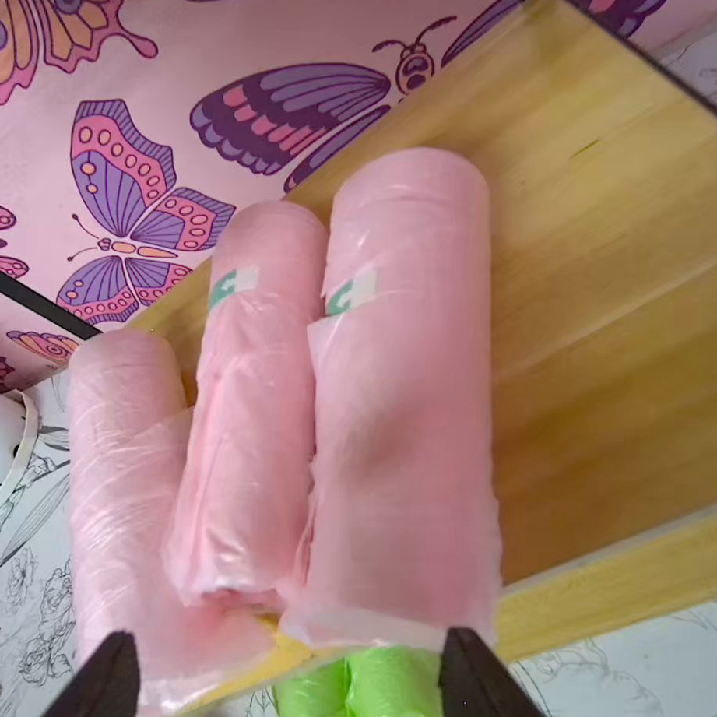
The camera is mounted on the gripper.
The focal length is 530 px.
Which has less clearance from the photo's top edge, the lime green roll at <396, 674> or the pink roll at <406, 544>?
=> The pink roll.
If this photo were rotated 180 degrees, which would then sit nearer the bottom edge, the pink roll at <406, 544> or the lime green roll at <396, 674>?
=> The pink roll.
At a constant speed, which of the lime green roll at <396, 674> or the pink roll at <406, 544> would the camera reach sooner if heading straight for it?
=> The pink roll.
